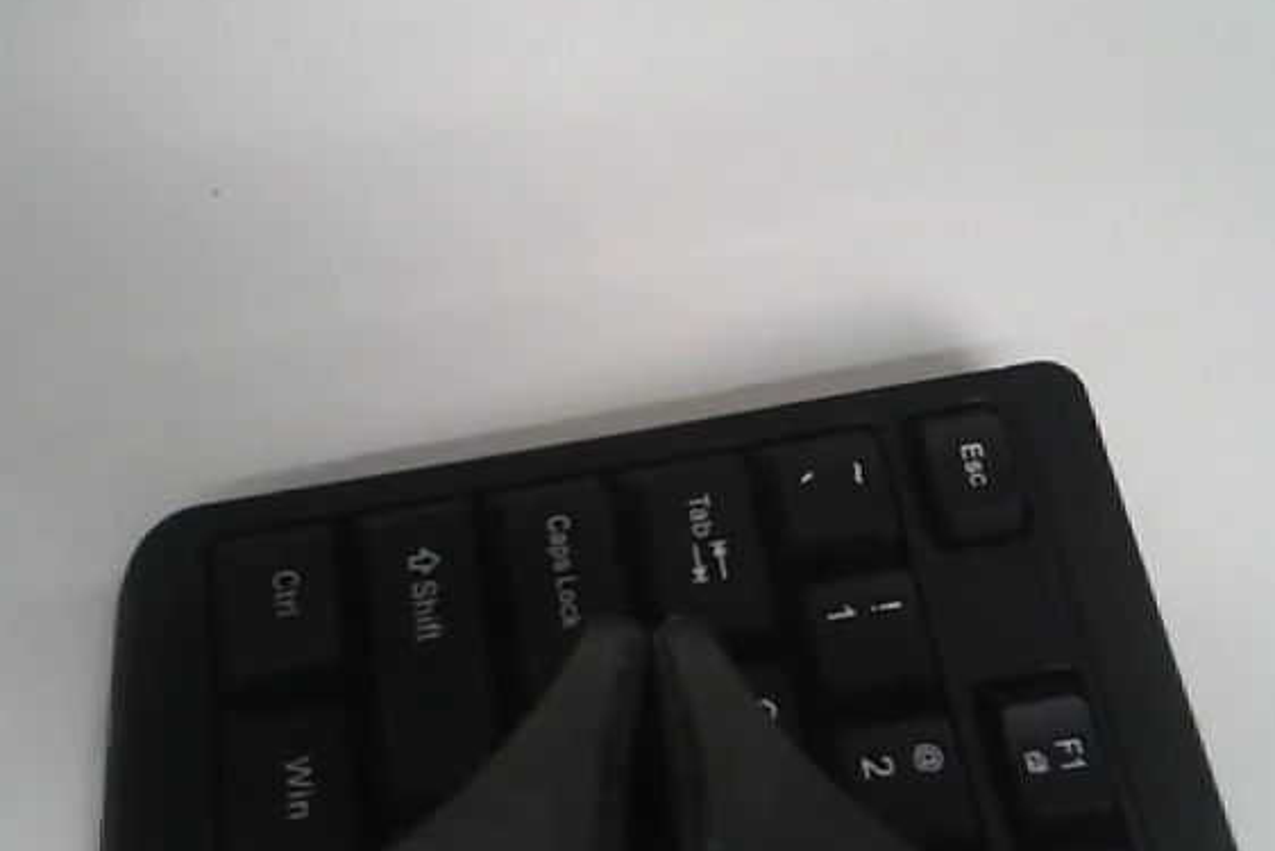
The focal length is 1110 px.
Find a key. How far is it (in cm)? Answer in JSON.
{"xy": [275, 582], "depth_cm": 15.1}
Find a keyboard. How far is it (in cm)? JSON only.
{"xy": [910, 559], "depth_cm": 15.0}
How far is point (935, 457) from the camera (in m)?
0.153
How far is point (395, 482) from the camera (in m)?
0.159
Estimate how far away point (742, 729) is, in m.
0.091
